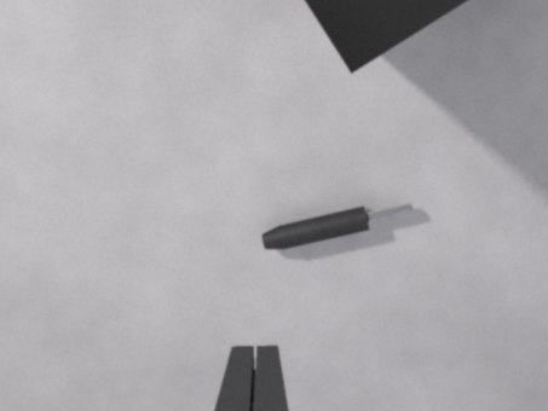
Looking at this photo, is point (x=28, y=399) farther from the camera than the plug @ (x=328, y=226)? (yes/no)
Yes.
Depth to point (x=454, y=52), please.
Around 0.212 m.
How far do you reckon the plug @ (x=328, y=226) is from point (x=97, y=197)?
Around 0.091 m.
